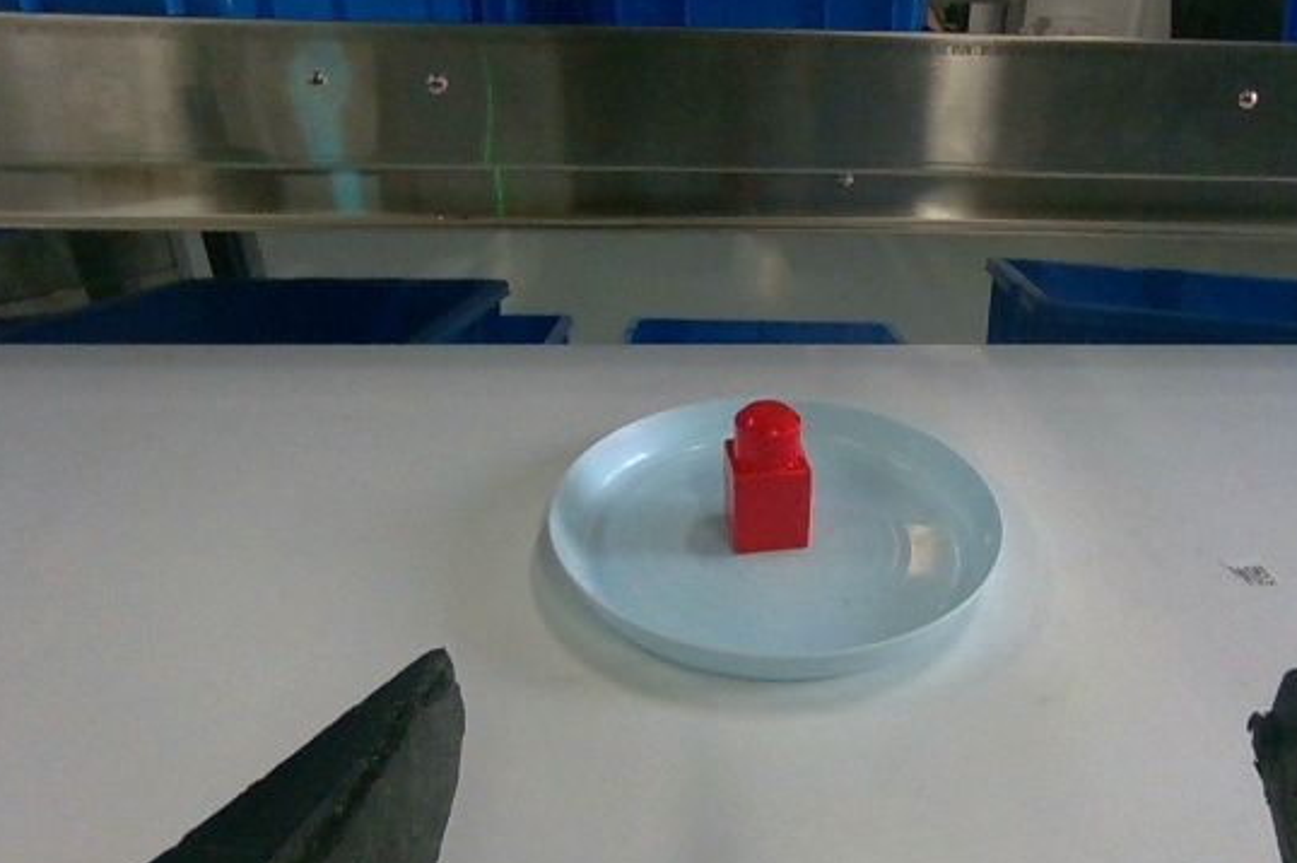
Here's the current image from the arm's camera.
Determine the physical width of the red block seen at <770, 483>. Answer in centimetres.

3.2

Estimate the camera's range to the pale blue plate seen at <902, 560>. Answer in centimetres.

39.7

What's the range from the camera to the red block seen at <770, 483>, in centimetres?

38.2

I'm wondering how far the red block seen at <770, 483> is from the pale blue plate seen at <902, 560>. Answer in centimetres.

6.5

